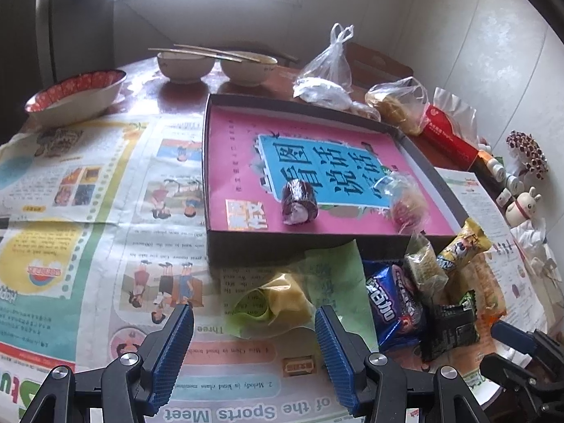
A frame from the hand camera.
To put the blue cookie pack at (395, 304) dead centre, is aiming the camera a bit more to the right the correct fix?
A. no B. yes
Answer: B
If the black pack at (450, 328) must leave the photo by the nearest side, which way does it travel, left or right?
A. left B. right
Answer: B
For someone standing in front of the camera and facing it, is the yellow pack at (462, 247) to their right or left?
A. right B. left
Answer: B
